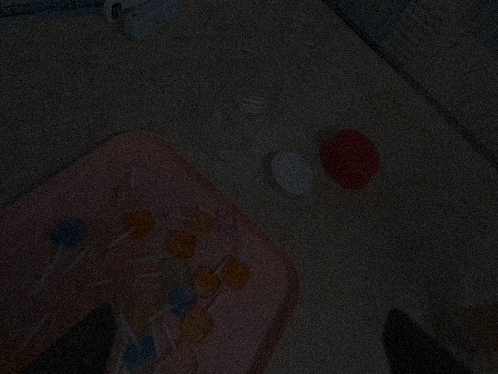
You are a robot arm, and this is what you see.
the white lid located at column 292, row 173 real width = 5.9 cm
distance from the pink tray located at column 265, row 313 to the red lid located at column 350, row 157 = 19.2 cm
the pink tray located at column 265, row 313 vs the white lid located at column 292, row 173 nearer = The pink tray
